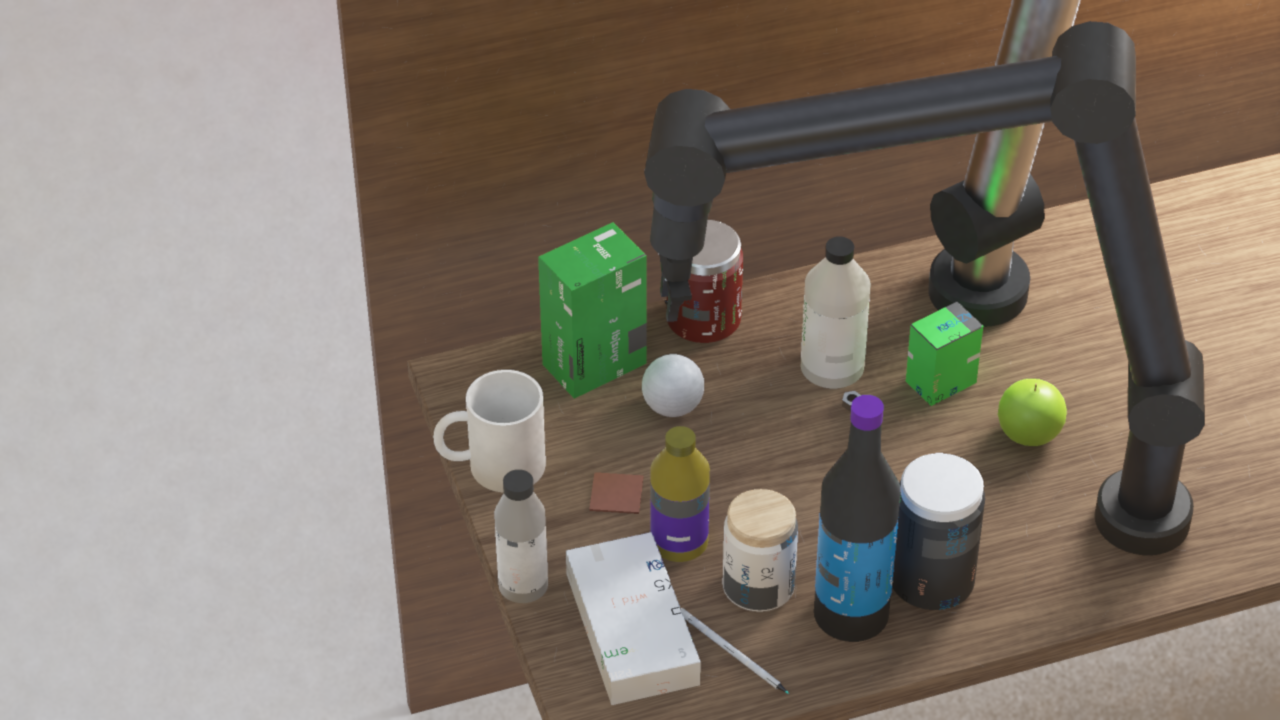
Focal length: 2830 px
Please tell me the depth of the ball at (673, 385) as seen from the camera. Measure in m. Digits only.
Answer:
3.0
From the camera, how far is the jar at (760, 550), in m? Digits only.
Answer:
2.8
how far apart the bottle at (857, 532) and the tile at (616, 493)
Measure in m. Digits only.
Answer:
0.3
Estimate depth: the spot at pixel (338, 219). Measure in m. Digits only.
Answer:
4.4
